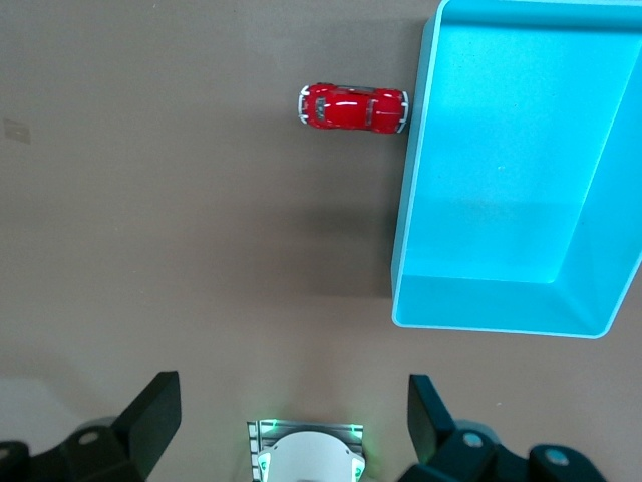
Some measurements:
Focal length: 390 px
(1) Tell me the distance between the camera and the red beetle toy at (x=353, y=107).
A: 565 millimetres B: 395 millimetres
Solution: B
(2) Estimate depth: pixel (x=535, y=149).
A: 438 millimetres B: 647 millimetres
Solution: A
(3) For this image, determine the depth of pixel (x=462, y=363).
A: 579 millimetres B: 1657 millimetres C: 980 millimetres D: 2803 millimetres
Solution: A
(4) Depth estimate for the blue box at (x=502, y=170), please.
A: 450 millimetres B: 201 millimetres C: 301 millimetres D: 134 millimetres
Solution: A
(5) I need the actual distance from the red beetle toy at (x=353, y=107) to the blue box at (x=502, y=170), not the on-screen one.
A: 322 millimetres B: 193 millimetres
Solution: B
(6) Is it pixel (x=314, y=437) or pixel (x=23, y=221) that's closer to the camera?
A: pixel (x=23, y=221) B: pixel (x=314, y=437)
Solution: A
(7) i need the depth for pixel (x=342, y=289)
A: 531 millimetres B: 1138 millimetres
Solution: A
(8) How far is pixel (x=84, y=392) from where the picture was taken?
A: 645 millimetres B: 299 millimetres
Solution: A
